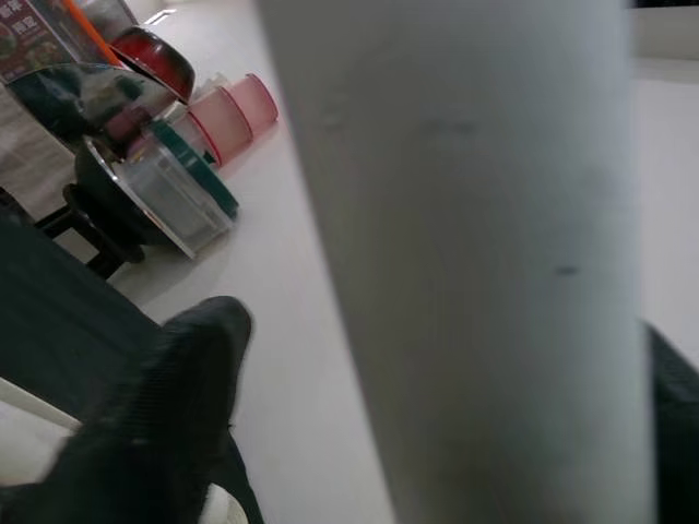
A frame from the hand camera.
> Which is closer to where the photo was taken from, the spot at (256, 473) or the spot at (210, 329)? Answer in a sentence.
Of the spot at (256, 473) and the spot at (210, 329), nearest the camera position is the spot at (210, 329).
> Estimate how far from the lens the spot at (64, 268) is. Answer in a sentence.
The z-distance from the camera to the spot at (64, 268) is 33.1in.
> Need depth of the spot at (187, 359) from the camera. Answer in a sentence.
From the lens, the spot at (187, 359) is about 2.9in away.
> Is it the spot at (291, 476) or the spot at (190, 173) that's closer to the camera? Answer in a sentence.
For the spot at (291, 476) versus the spot at (190, 173), closer to the camera is the spot at (291, 476).
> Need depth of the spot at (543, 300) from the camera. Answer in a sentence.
In camera coordinates, the spot at (543, 300) has a depth of 2.5in.
